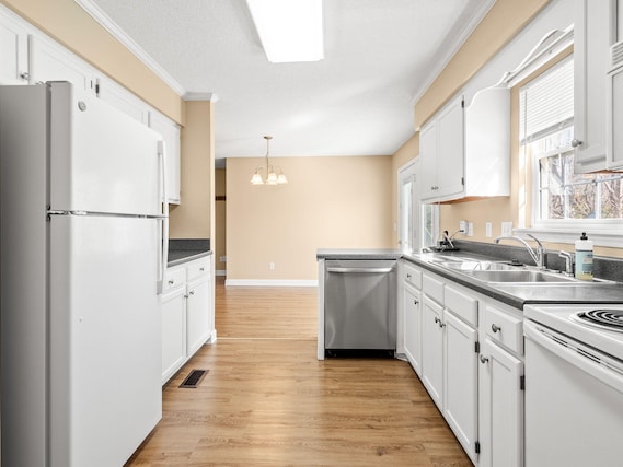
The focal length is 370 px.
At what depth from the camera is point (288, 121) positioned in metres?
4.73

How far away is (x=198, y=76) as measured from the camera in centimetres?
323

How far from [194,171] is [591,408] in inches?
136

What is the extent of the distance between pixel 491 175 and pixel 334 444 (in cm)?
195

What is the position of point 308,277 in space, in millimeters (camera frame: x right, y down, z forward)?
(-66, 828, 6942)

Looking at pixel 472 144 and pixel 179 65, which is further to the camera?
pixel 179 65

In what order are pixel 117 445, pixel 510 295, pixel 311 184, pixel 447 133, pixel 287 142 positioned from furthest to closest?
pixel 311 184
pixel 287 142
pixel 447 133
pixel 117 445
pixel 510 295

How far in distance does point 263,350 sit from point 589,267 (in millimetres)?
2499

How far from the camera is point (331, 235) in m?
7.00

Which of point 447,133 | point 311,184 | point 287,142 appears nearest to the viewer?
point 447,133

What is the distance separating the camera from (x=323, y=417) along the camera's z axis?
2.14 metres

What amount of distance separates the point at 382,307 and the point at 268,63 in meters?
2.23

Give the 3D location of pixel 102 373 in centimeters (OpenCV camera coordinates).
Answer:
(-83, 56, 144)

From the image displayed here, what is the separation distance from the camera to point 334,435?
6.42 feet

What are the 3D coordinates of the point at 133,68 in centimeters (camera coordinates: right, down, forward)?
(-134, -124, 272)

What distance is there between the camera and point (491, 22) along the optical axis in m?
2.23

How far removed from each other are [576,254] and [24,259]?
7.19 feet

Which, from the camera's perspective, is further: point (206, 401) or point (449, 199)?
point (449, 199)

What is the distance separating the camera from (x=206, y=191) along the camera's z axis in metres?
3.61

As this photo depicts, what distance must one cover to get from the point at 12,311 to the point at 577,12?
2.32 meters

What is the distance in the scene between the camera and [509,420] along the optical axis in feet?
4.27

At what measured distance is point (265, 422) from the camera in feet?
6.82

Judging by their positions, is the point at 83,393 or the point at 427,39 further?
the point at 427,39
